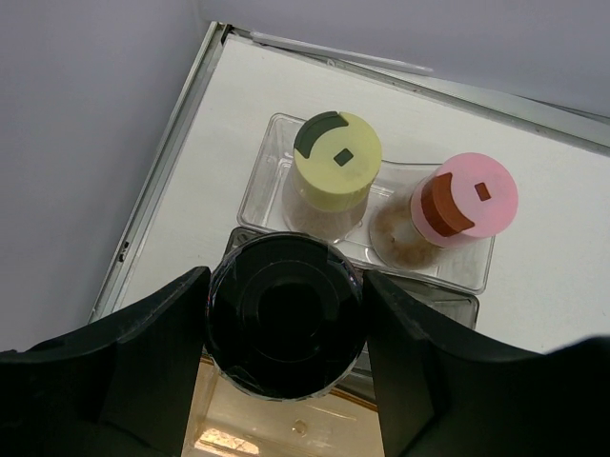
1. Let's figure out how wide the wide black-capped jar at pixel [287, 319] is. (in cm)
~5 cm
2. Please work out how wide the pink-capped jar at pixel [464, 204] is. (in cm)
~4 cm
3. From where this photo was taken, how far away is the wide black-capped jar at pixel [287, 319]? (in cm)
~12 cm
